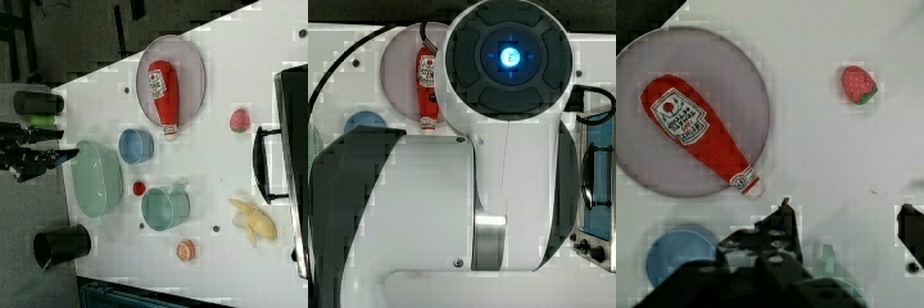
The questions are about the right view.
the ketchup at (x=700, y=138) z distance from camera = 526 millimetres.
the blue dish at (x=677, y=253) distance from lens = 549 millimetres.
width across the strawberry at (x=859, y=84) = 59 millimetres.
